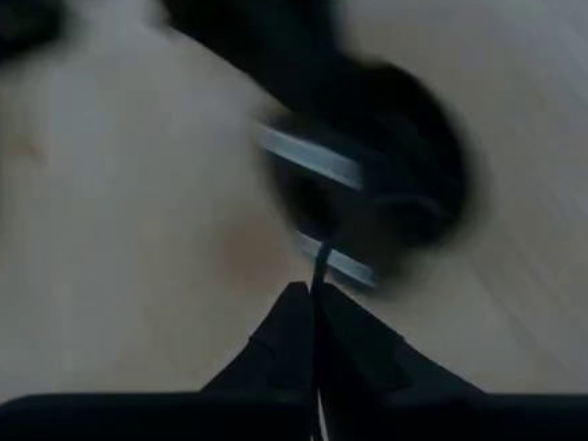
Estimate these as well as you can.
<question>Which is further into the scene, the puck located at (x=376, y=143) or the surface at (x=8, y=155)? Tell me briefly.</question>
<answer>The surface at (x=8, y=155) lies farther out.</answer>
<question>Distance between the surface at (x=23, y=181) and the puck located at (x=376, y=143) please
[inches] A rough figure will do. Tell me briefly.</question>
<answer>About 7 inches, straight-line.</answer>
<question>Which of the surface at (x=572, y=287) and the surface at (x=356, y=363) is the camera farther from? Tell me briefly.</question>
<answer>My answer is the surface at (x=572, y=287).</answer>
<question>Is the surface at (x=339, y=293) farther from the camera than the surface at (x=132, y=356)?</question>
<answer>No.</answer>
<question>Depth estimate for the surface at (x=242, y=147), please. [inches] A rough figure will do. Tell me briefly.</question>
<answer>Looks like 8 inches.</answer>
<question>Give me the direct distance from the surface at (x=8, y=155) to the surface at (x=339, y=293). [inches] A rough figure will do. Tell me briefly.</question>
<answer>Best guess: 9 inches.</answer>
<question>From where this photo was taken, how far away is the surface at (x=23, y=181) in inches? A rough figure will do. Tell me briefly.</question>
<answer>Its depth is about 9 inches.</answer>
